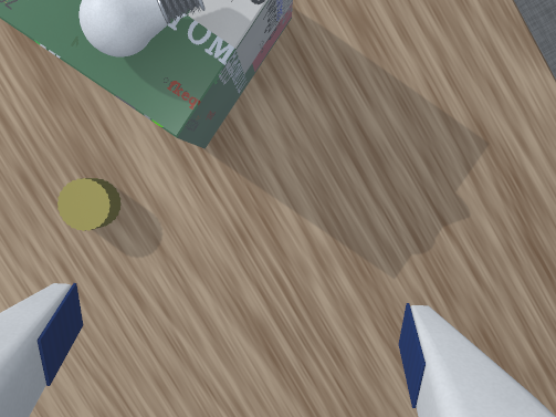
<question>Distance of the bulb seen at x=134, y=12 from the lens, in cm?</question>
<answer>22.2</answer>
<question>If I drew a straight line from the cap seen at x=88, y=204 to point x=114, y=127, how long would it be, in cm?</question>
<answer>5.2</answer>
<question>What's the depth of the cap seen at x=88, y=204 in this frame, in cm?</question>
<answer>32.5</answer>
<question>Depth ordering question: the box seen at x=180, y=56 in front of point x=348, y=52 relative to the camera?</question>
<answer>Yes</answer>
<question>Tell me which of point x=164, y=47 and point x=114, y=127 is more distant from the lens.</question>
<answer>point x=114, y=127</answer>
<question>Does point x=8, y=37 appear closer to the camera than point x=97, y=18 in this picture?</question>
<answer>No</answer>
